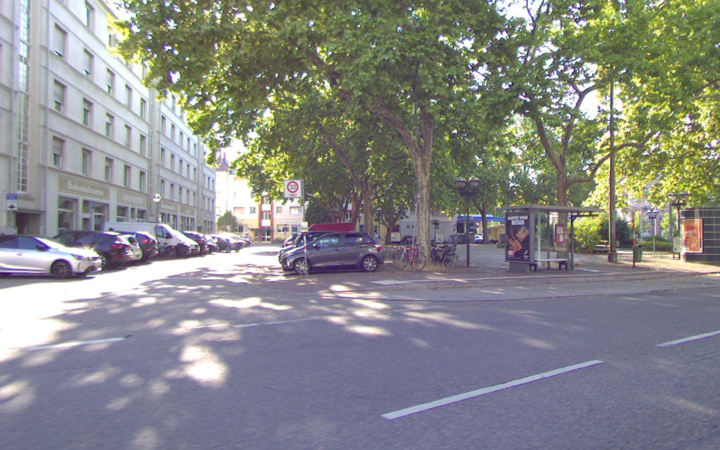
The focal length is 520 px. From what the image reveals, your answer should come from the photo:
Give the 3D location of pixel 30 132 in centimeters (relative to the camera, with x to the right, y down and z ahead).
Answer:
(-1685, -455, 2707)

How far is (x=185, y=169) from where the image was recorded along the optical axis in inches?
2496

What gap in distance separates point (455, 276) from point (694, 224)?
18310 millimetres

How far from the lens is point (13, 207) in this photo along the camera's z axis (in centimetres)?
2412

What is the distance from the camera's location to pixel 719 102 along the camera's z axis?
24049 mm

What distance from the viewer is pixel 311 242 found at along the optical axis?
19.1m

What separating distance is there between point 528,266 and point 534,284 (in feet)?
18.5

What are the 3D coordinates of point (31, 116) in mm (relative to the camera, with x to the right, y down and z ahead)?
(-16888, -5356, 27151)

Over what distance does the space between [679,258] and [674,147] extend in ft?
48.8

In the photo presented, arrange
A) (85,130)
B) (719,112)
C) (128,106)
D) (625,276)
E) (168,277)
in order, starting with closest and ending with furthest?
(168,277) < (625,276) < (719,112) < (85,130) < (128,106)

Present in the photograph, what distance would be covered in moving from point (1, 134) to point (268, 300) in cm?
2088

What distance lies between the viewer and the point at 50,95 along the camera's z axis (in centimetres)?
2911

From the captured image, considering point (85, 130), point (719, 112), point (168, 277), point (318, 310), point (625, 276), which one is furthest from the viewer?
point (85, 130)

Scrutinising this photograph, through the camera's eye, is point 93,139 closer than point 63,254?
No

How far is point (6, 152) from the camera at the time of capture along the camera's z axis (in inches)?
964

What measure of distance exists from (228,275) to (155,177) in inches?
1402

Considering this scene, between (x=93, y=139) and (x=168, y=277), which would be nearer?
(x=168, y=277)

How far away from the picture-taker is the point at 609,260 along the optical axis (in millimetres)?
23565

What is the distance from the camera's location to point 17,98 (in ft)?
85.5

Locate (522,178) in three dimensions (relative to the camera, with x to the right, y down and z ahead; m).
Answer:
(23.22, -6.26, 72.42)

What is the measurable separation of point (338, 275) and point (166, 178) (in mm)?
43180

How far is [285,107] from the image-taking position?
118 feet

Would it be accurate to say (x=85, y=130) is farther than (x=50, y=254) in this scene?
Yes
